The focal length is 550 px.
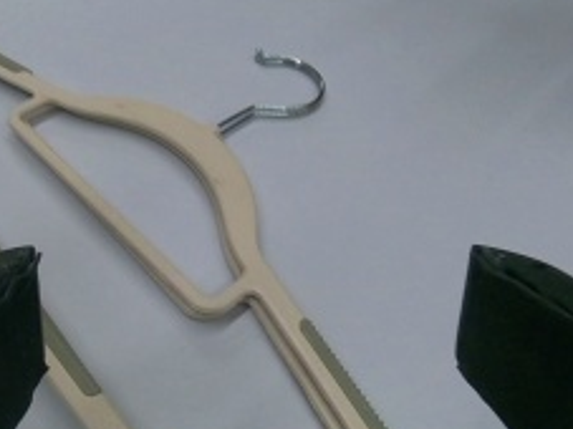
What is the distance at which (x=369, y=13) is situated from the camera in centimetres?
36.6

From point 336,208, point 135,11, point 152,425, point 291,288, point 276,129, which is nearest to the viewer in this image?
point 152,425

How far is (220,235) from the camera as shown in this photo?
0.236 m

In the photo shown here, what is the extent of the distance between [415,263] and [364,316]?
0.037 metres

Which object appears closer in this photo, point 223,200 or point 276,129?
point 223,200

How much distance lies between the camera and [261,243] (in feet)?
0.781

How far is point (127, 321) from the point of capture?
204 millimetres

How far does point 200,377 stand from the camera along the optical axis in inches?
7.67

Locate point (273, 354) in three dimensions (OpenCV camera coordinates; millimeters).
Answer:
(-5, 53, 206)

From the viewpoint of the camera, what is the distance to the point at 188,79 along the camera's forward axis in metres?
0.303

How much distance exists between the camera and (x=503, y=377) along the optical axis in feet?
0.306

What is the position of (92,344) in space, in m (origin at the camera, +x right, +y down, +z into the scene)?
(-0.073, 0.049, 0.195)

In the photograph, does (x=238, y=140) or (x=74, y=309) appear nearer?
(x=74, y=309)

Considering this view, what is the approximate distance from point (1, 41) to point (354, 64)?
0.681 ft

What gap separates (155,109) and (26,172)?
0.072m

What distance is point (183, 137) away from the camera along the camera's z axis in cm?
26.6

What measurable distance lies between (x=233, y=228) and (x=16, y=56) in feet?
0.576
